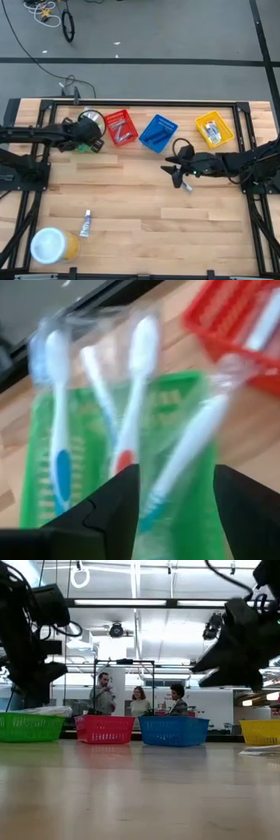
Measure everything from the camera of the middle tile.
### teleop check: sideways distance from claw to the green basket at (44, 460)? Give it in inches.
3.0 in to the left

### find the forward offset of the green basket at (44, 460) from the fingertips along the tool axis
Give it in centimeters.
5.0 cm

